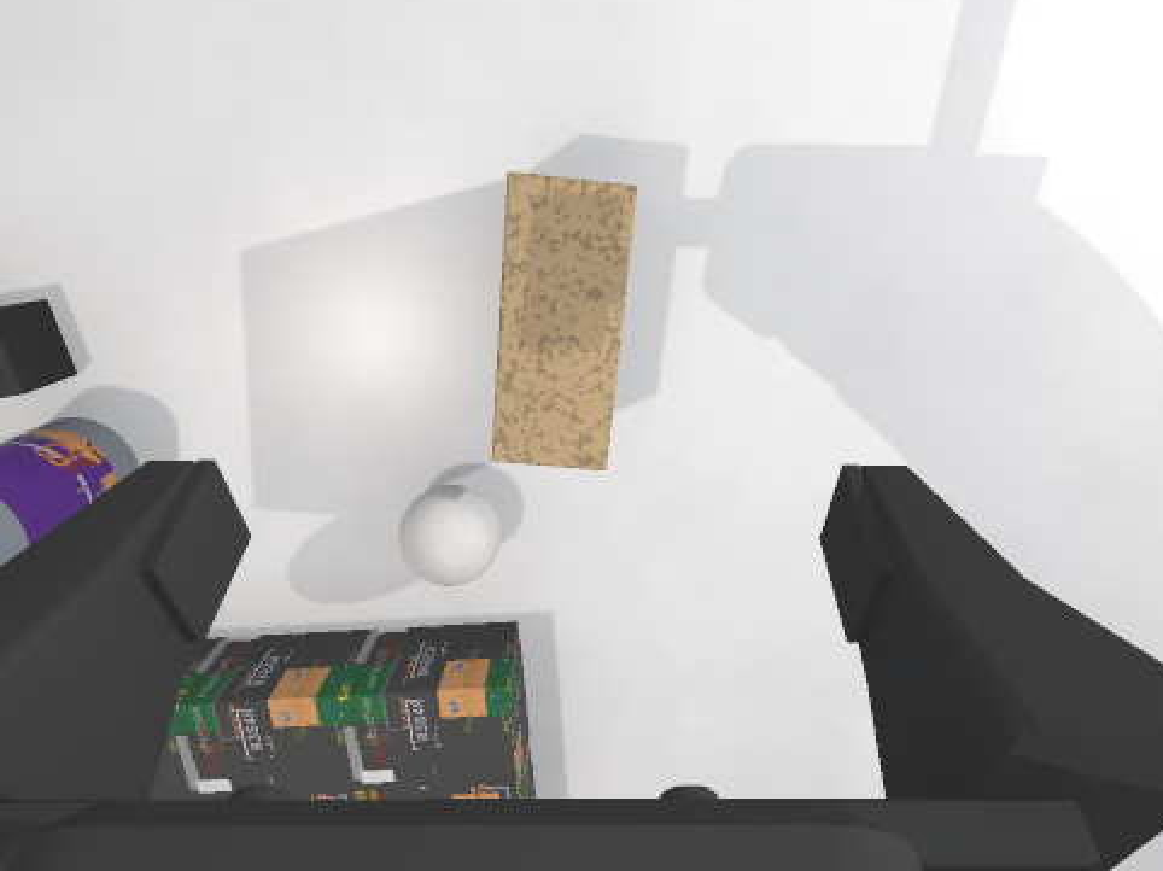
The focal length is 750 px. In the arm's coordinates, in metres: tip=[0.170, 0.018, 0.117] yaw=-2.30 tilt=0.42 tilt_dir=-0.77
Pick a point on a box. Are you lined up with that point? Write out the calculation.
Box: at (560, 319)
Going straight down, the gripper lands at: (564, 332)
Gap right in the picture ≈ -0.001 m
Gap up in the picture ≈ 0.004 m
Picture right, in the arm's axes = (cos(yaw), sin(yaw)) = (cos(-2.30), sin(-2.30)) = (-0.666, -0.746)
Picture up, in the arm's axes = (-sin(yaw), cos(yaw)) = (0.746, -0.666)
Move = gap right × picture right + gap up × picture up = -0.001 × (-0.666, -0.746) + 0.004 × (0.746, -0.666) = (0.004, -0.002) m
New position = tip + move = (0.170, 0.018) + (0.004, -0.002) = (0.174, 0.016) m
Length of the move = √(0.004² + (-0.002)²) = 0.004 m
Lined up (within 0.02 m)? 0.004 < 0.02, so yes
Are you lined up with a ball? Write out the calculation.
Ball: at (449, 534)
Going straight down, the gripper lands at: (564, 332)
Gap right in the picture ≈ -0.044 m
Gap up in the picture ≈ -0.080 m
Picture right, in the arm's axes = (cos(yaw), sin(yaw)) = (cos(-2.30), sin(-2.30)) = (-0.666, -0.746)
Picture up, in the arm's axes = (-sin(yaw), cos(yaw)) = (0.746, -0.666)
Move = gap right × picture right + gap up × picture up = -0.044 × (-0.666, -0.746) + (-0.080) × (0.746, -0.666) = (-0.030, 0.086) m
New position = tip + move = (0.170, 0.018) + (-0.030, 0.086) = (0.140, 0.104) m
Length of the move = √((-0.030)² + 0.086²) = 0.091 m
Lined up (within 0.02 m)? 0.091 ≥ 0.02, so no
